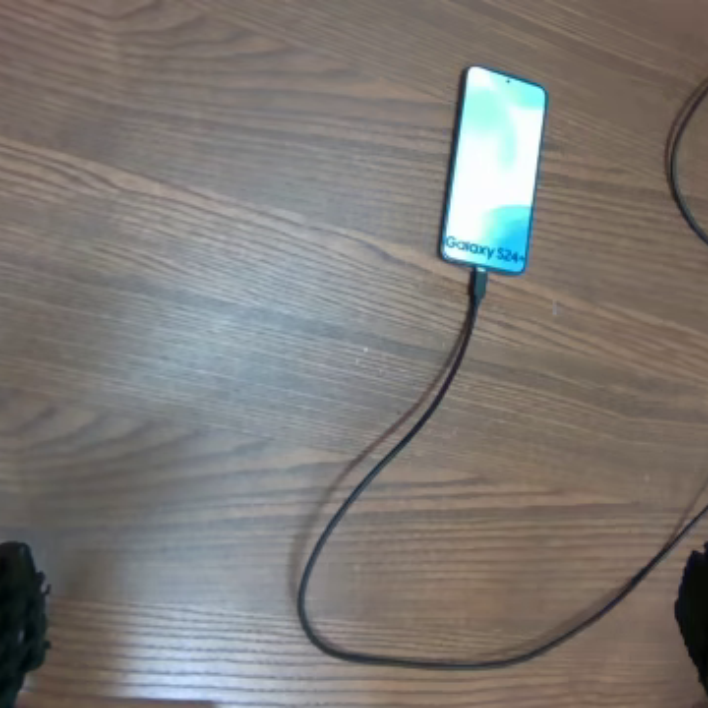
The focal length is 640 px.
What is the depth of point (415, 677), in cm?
49.0
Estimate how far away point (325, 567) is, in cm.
46.8
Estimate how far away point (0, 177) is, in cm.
40.0
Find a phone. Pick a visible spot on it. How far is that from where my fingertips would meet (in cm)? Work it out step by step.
Where the fingertips would meet: at (343, 581), depth ≈ 9.5 cm
Phone: at (494, 170), depth ≈ 50.1 cm
Ahead = object depth - fingertip depth = 50.1 - 9.5 = 40.6 cm
Right of the fingertips ≈ 11.4 cm
Down from the fingertips ≈ -17.9 cm
Distance = √(ahead² + right² + down²) = √(40.6² + 11.4² + (-17.9)²) = 45.8 cm
